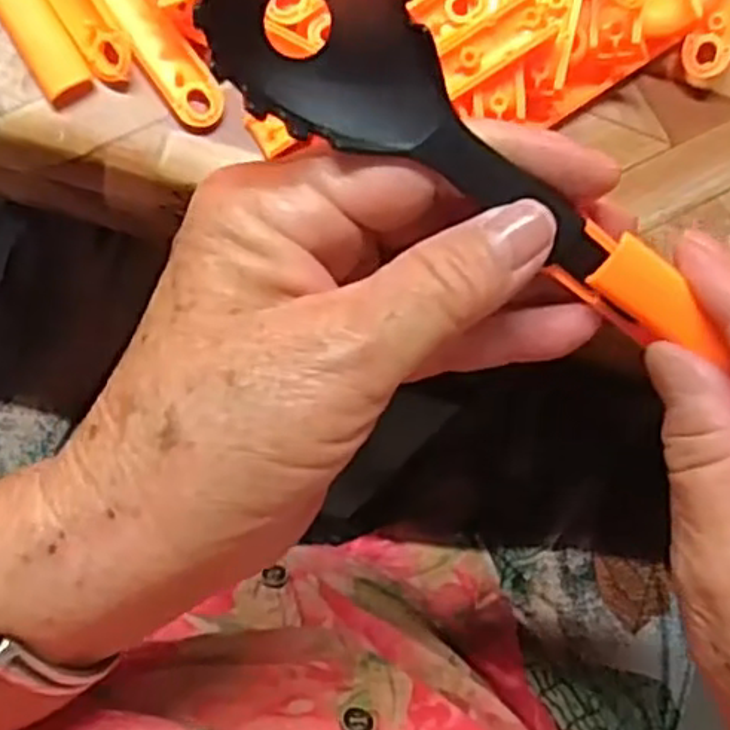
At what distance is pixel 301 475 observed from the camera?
0.599 ft

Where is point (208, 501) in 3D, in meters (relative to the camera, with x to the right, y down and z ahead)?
(-0.032, 0.028, 0.180)

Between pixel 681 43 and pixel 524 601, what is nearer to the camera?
pixel 681 43

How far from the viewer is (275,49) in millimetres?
192

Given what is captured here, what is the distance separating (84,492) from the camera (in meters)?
0.184

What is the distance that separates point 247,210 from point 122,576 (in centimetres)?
8.2

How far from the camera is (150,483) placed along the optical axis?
17.9 centimetres

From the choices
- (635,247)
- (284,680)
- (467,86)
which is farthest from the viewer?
(284,680)

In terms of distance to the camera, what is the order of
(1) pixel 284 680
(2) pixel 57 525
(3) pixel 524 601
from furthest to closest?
(3) pixel 524 601
(1) pixel 284 680
(2) pixel 57 525

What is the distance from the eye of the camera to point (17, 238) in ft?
1.312

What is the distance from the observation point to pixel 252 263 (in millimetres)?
190

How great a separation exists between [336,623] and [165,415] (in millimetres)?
207

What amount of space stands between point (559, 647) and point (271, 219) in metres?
0.294

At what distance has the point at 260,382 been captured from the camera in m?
0.177

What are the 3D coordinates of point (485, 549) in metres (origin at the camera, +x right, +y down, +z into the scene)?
(0.059, 0.090, 0.444)

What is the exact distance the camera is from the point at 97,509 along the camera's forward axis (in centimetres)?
18.2

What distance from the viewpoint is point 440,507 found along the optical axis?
465mm

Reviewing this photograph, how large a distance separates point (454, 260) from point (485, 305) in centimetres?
1.2

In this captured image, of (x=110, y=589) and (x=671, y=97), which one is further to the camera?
(x=671, y=97)

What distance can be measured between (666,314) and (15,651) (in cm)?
16.3

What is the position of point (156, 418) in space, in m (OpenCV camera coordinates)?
(-0.042, 0.011, 0.179)

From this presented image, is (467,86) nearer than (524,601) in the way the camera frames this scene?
Yes

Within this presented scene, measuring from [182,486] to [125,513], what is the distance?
1.4cm
